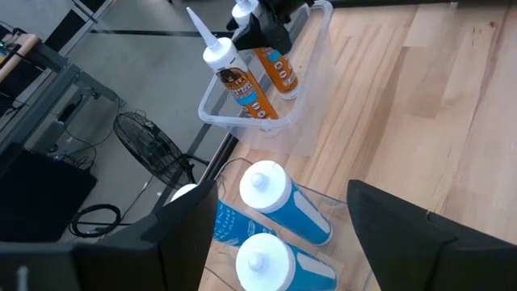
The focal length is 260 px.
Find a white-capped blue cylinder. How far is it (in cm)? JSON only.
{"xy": [271, 194], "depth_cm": 23.4}
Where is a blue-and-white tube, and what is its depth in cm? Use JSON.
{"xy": [236, 226], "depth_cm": 31.2}
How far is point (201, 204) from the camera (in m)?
0.083
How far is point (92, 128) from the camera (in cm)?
257.0
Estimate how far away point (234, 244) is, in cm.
33.3
